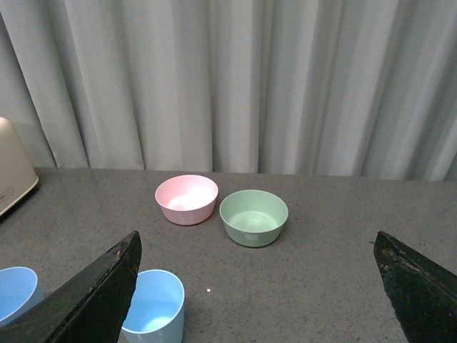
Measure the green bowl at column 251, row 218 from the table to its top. It's 0.04 meters tall.
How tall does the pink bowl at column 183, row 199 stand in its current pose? I'd say 0.05 meters.
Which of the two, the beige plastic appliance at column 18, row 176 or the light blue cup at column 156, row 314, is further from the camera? The beige plastic appliance is farther.
